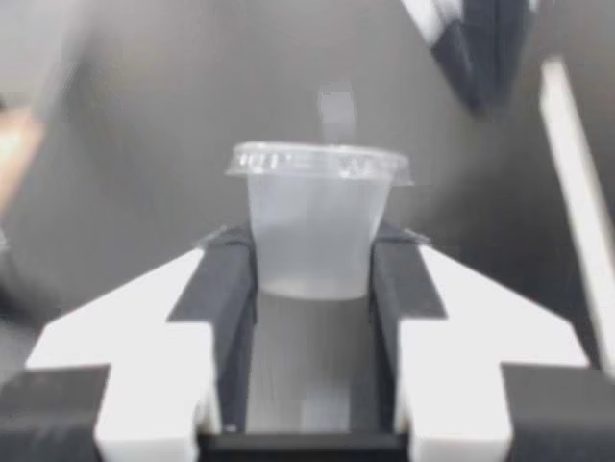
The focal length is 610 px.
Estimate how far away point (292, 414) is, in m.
0.225
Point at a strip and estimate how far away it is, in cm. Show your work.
Location: (576, 192)
Edge pixels: (568, 221), (607, 212)
Span in the image = sqrt((607 - 568)**2 + (221 - 212)**2) = 40 px
Actual span ~ 1.5 cm
Distance from the camera = focal length * actual span / span in the image = 610 * 1.5 / 40 = 22.9 cm
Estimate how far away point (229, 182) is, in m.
0.317
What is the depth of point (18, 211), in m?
0.361
